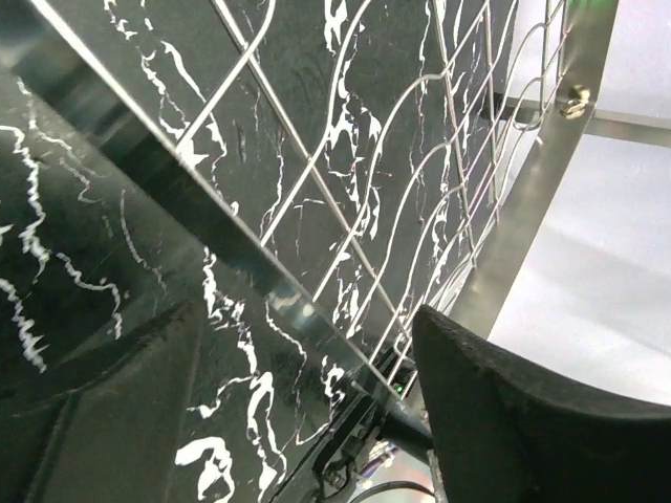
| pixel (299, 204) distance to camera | 21.4 cm |
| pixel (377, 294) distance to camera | 32.6 cm |
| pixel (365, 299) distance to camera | 31.0 cm |
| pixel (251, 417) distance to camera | 23.8 cm |
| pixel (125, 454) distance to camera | 8.8 cm |
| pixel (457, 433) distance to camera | 10.6 cm |
